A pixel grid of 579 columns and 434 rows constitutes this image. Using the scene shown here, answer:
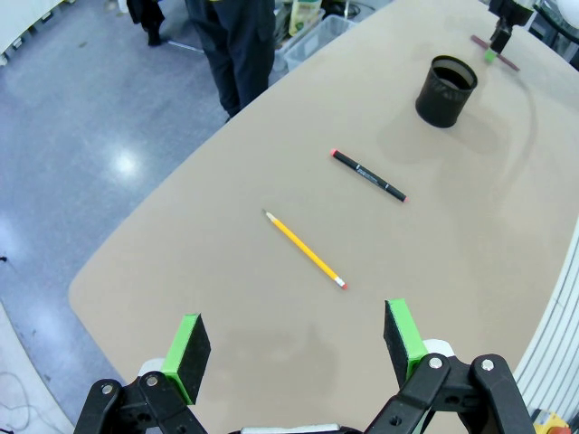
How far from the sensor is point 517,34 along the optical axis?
24.87 inches

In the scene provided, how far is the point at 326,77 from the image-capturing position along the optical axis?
0.56 meters

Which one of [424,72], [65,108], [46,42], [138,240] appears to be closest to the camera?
[138,240]

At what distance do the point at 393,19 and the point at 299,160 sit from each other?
0.45 metres

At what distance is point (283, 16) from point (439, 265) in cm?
171.0

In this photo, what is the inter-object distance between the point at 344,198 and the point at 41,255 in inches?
70.60

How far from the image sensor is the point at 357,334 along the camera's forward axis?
406mm

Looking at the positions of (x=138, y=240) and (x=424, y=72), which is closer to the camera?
(x=138, y=240)

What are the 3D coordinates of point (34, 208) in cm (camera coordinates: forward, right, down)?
(156.2, -155.2, -9.1)

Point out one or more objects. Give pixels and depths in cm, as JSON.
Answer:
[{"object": "orange-yellow pencil", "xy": [306, 250], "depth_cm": 44.3}, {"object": "pen holder", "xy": [446, 90], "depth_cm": 43.5}]

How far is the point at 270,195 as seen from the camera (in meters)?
0.48

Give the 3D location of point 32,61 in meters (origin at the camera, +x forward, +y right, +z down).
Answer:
(2.083, -2.403, -1.500)

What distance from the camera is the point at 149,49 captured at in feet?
6.42

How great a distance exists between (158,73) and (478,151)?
6.503 feet

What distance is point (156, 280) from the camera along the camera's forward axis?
44.0 centimetres

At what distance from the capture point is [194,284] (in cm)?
43.7

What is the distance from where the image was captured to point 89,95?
183.7 centimetres
